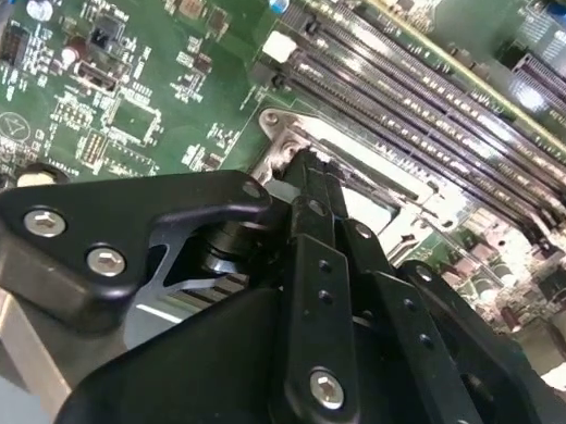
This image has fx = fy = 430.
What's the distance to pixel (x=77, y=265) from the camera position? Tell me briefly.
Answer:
6.6 cm or so.
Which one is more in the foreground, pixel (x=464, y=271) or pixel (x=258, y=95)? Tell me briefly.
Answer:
Pixel (x=258, y=95) is in front.
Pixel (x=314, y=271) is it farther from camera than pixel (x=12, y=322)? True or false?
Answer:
True.
